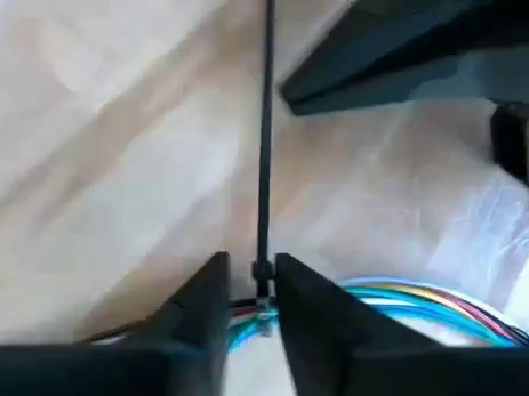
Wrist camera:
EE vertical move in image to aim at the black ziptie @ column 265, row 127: up
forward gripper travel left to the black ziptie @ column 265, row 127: 48 mm
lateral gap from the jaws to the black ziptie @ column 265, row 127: 7 mm right
